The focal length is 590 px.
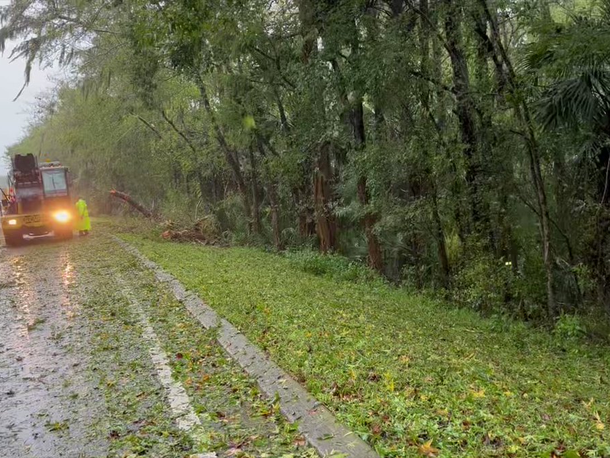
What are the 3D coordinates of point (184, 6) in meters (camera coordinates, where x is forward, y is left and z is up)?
(9.31, 1.91, 3.53)

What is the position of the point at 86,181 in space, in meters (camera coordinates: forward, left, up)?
(45.03, 16.91, 3.67)

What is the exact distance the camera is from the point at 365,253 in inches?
708

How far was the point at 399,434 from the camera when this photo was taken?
413cm

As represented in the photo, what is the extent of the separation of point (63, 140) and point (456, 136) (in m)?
30.1

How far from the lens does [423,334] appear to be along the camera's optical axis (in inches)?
324

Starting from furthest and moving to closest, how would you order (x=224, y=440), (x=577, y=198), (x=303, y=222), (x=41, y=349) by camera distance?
(x=303, y=222) > (x=577, y=198) > (x=41, y=349) > (x=224, y=440)

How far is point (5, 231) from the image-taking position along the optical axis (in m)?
21.0

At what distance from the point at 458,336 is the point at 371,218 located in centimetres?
679

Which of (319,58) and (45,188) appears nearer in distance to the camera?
(319,58)

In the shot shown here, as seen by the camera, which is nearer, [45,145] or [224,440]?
[224,440]

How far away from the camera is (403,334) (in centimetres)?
778

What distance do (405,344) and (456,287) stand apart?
261 inches

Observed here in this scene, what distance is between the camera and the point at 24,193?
21713 millimetres

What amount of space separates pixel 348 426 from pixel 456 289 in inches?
370

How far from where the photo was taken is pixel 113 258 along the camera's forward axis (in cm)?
1596

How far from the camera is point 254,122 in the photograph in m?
17.7

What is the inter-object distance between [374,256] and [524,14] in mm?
7392

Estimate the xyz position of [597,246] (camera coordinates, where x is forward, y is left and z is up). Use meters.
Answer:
(11.38, -5.45, -0.33)

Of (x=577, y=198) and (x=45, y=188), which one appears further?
(x=45, y=188)

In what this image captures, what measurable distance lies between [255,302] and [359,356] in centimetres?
335

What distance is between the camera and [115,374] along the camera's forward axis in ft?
19.7

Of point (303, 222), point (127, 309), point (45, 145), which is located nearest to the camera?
point (127, 309)
